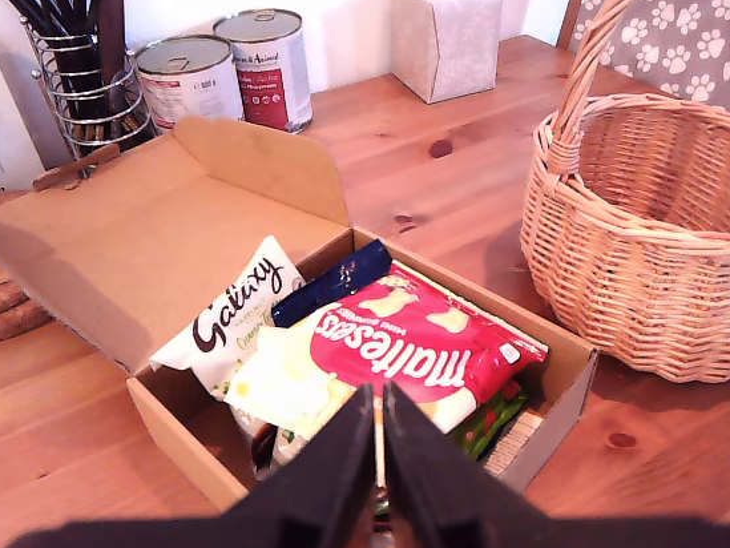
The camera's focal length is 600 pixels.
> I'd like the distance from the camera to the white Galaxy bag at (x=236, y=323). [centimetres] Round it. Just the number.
36
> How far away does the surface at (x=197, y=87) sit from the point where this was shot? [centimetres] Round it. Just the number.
59
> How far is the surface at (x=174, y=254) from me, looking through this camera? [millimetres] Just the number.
456
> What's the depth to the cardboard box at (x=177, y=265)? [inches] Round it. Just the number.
17
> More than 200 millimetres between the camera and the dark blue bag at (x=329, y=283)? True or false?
true
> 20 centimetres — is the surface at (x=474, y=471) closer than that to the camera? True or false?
true
